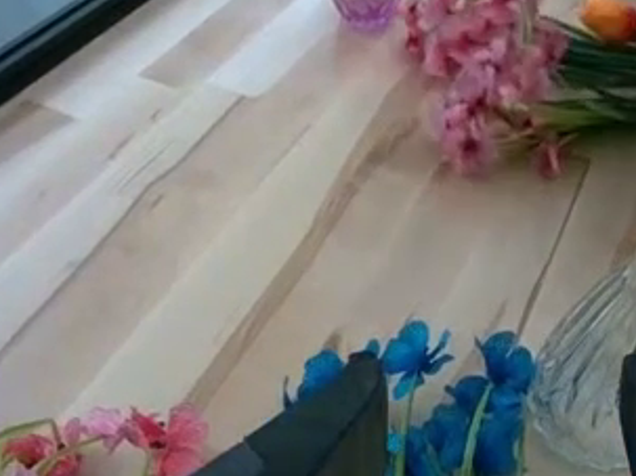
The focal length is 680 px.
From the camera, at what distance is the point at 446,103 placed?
443 millimetres

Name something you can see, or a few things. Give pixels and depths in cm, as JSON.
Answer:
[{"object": "orange bud", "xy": [611, 17], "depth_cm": 46.2}]

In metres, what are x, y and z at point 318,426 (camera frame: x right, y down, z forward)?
(0.000, 0.022, 0.079)

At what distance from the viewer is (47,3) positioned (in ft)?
7.385

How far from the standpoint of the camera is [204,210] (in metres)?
0.411

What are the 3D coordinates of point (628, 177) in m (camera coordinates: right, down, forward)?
(0.197, -0.039, 0.406)

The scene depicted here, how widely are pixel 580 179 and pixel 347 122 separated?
15.6 cm

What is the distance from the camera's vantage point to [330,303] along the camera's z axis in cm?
36.0

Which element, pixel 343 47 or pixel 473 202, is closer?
pixel 473 202

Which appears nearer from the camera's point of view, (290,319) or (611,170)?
(290,319)

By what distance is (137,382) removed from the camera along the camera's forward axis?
33.8 centimetres

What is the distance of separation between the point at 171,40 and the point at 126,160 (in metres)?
0.129

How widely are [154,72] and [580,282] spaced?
12.74 inches

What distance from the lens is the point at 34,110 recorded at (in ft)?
1.571

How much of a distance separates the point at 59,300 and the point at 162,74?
19.4 cm

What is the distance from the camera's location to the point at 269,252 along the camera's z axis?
1.264 ft

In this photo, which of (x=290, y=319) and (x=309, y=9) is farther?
(x=309, y=9)

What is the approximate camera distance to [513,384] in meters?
0.288
